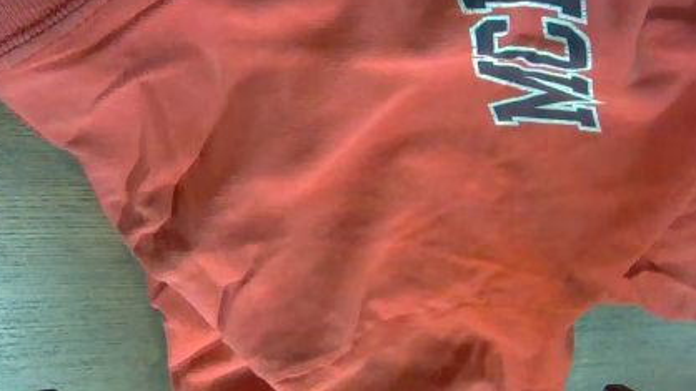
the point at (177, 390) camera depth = 0.234 m
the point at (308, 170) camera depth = 0.197 m
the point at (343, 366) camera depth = 0.225 m
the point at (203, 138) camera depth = 0.188 m
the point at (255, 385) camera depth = 0.231 m
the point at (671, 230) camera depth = 0.245 m
